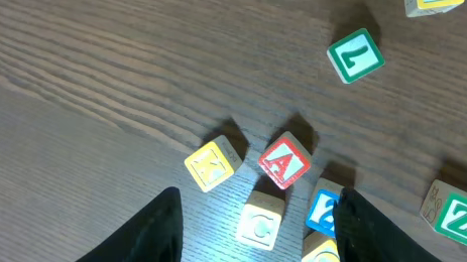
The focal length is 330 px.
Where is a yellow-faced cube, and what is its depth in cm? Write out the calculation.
Position in the image: (214, 162)
Edge pixels: (193, 177), (234, 149)
Span in the image = sqrt((234 - 193)^2 + (177 - 149)^2) = 50 px
True span ≈ 3.8 cm
Distance from the camera = focal length * true span / span in the image = 330 * 3.8 / 50 = 25.1 cm
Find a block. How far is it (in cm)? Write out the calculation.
Position in the image: (453, 212)
Edge pixels: (445, 235), (465, 193)
Span in the image = sqrt((465 - 445)^2 + (235 - 193)^2) = 47 px
True span ≈ 3.2 cm
Distance from the camera = focal length * true span / span in the image = 330 * 3.2 / 47 = 22.5 cm
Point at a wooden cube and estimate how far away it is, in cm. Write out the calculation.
Position in the image: (260, 218)
Edge pixels: (252, 245), (269, 195)
Span in the image = sqrt((269 - 252)^2 + (245 - 195)^2) = 53 px
True span ≈ 3.9 cm
Distance from the camera = focal length * true span / span in the image = 330 * 3.9 / 53 = 24.3 cm
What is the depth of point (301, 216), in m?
0.270
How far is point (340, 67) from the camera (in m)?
0.232
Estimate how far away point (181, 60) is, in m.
0.284
